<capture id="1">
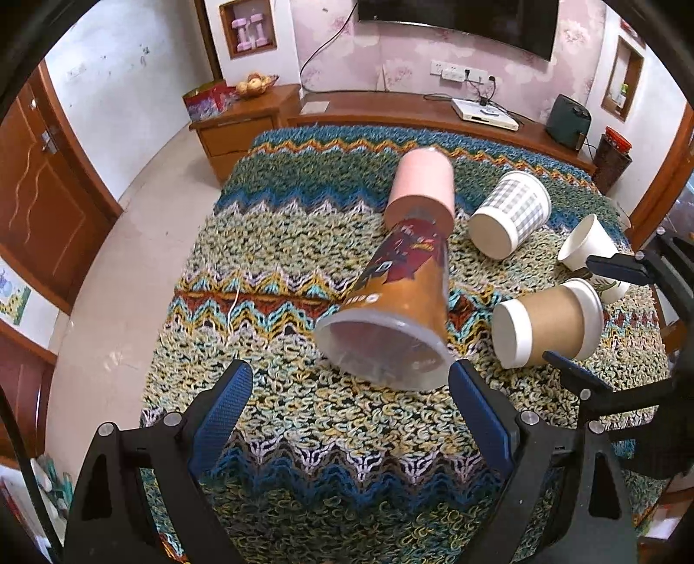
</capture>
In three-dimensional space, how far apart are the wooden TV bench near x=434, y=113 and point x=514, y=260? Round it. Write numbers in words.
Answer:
one hundred nineteen centimetres
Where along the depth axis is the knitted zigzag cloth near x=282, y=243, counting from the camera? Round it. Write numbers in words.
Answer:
twenty-seven centimetres
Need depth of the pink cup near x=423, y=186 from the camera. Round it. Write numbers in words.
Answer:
twenty-two centimetres
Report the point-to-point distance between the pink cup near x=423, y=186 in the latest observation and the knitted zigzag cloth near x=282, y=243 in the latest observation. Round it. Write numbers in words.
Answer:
fifteen centimetres
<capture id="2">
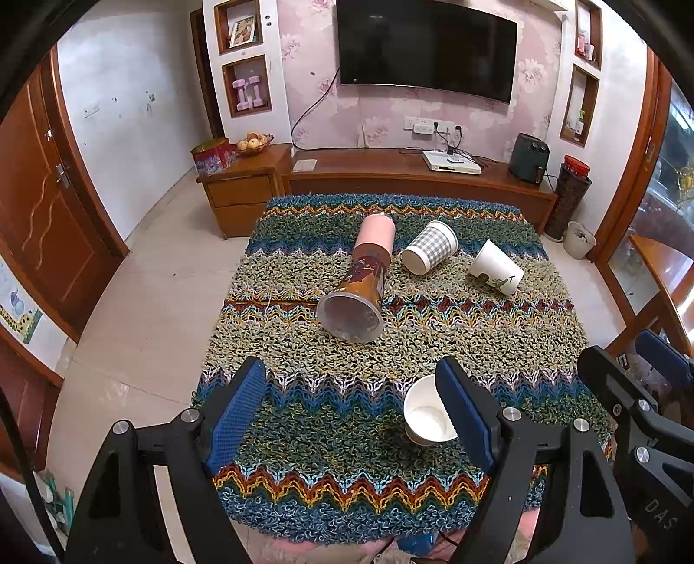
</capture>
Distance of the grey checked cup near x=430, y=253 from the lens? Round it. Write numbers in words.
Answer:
forty-two centimetres
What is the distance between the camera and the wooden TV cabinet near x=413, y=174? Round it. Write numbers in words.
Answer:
one hundred thirty-four centimetres
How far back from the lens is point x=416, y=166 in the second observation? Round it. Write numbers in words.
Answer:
one hundred forty-one centimetres
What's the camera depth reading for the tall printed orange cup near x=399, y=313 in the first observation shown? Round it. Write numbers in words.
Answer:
fourteen centimetres
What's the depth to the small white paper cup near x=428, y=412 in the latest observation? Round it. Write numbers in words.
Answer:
thirty centimetres
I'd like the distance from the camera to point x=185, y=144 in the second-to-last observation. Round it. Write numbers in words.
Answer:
one hundred eighty-one centimetres
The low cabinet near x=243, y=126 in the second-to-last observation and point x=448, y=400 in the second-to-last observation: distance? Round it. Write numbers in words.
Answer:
one hundred thirty-two centimetres
